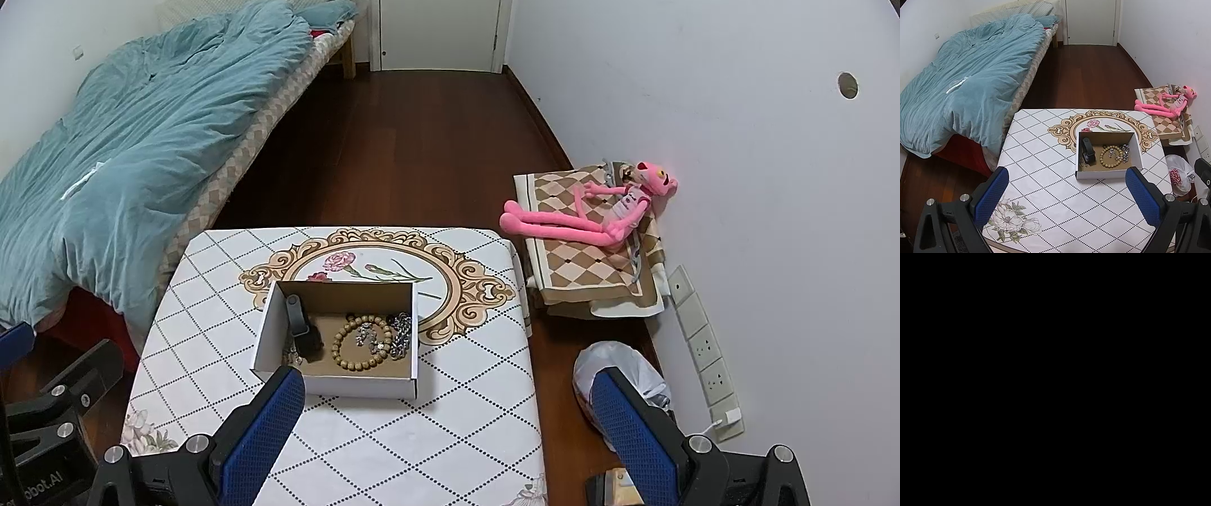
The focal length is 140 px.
Q1. Calculate the distance from the surface at 1113,169 to the pink plush toy near 1178,102. No need to be exact.
A1. 75 centimeters

Q2. The blue duvet near 968,84 — depth? No need to be exact.
A2. 46 centimeters

Q3. How far away from the viewer does the white cardboard box near 1101,174 sit? No need to be exact.
A3. 34 centimeters

